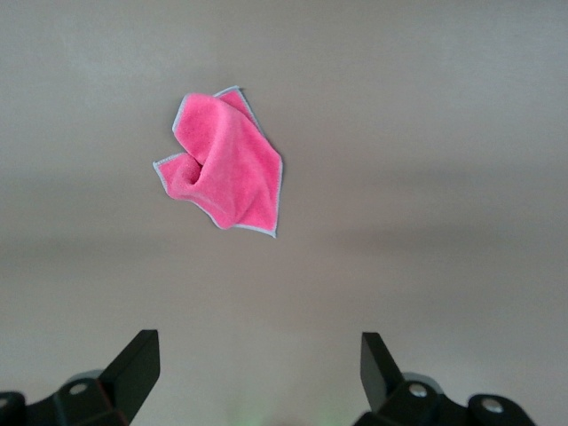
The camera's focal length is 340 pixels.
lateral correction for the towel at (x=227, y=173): left
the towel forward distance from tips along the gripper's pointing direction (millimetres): 310
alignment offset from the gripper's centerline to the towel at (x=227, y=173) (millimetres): 65 to the left and 79 up
